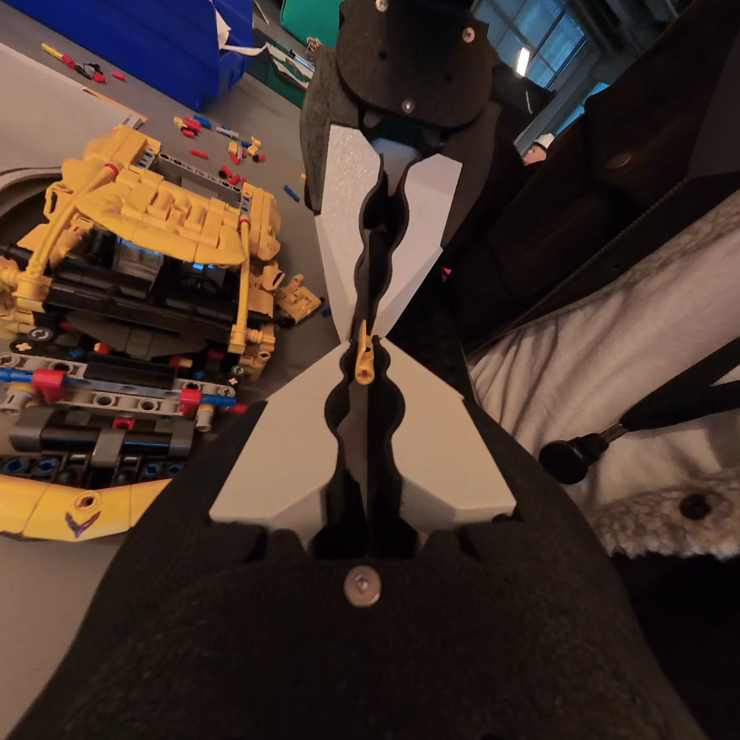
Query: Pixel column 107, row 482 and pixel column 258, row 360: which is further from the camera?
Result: Pixel column 258, row 360.
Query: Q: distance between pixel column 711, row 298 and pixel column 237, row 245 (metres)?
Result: About 0.289 m.
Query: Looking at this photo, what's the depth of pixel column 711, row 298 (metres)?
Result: About 0.195 m.
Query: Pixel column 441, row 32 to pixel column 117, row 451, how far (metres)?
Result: About 0.227 m.
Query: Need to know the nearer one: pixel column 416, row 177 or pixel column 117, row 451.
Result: Pixel column 117, row 451.
